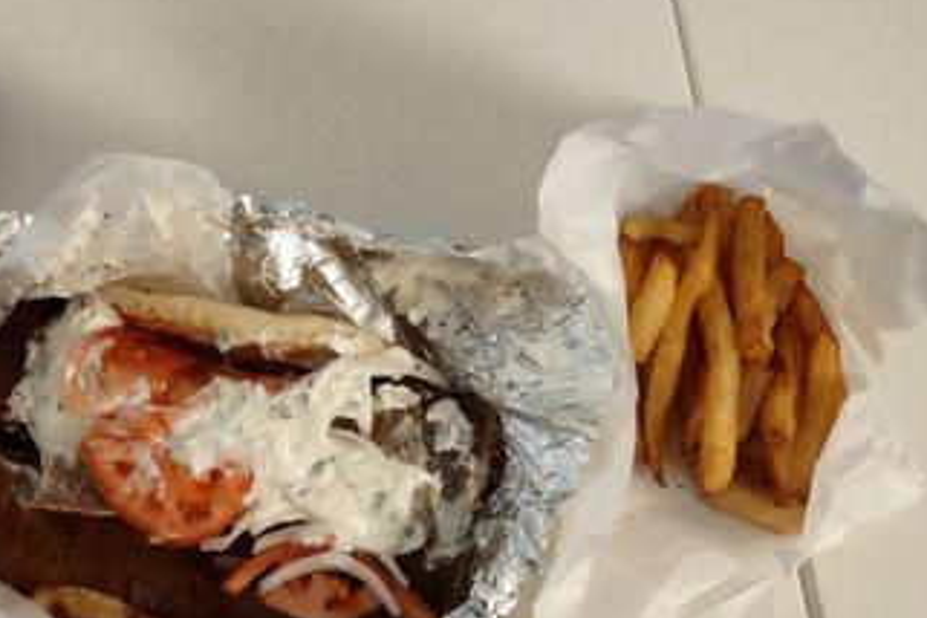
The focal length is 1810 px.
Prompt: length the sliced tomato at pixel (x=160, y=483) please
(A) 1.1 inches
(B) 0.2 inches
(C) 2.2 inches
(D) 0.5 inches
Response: (C)

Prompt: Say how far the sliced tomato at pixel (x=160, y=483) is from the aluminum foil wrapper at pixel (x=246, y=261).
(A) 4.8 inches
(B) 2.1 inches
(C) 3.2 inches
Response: (C)

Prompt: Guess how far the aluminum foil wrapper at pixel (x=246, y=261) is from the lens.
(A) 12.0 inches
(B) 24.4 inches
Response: (B)

